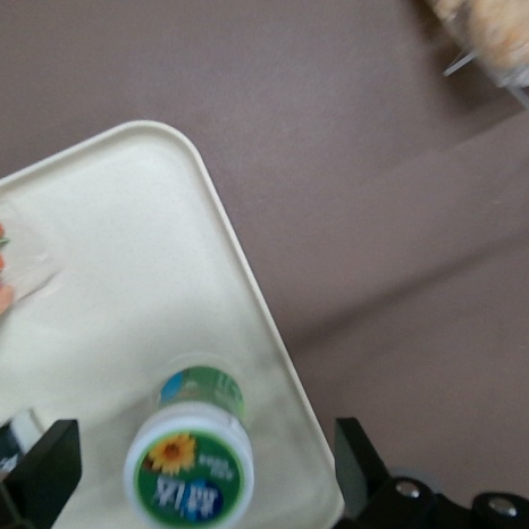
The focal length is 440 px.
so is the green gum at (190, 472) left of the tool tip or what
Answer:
Yep
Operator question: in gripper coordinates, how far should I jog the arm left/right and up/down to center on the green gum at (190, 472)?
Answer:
You'd move 10 millimetres to the left and 30 millimetres down.
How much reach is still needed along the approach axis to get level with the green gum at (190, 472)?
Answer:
The green gum at (190, 472) is 17 millimetres ahead.
